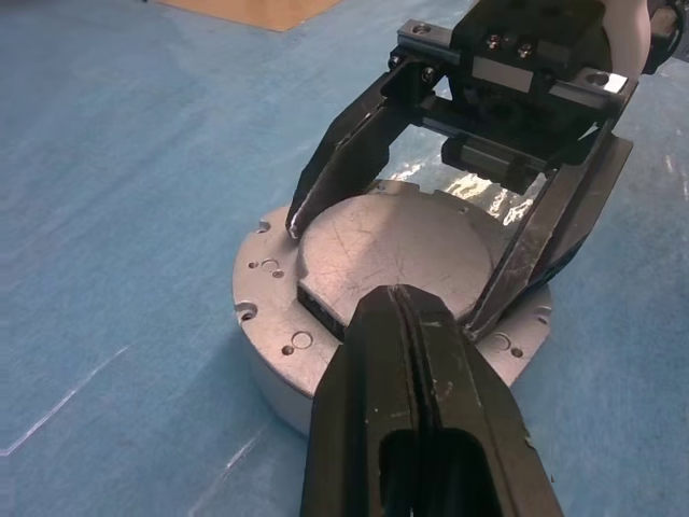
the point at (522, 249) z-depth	10 centimetres
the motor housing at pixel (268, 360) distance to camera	10 centimetres
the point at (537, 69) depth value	12 centimetres
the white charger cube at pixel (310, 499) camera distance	not found
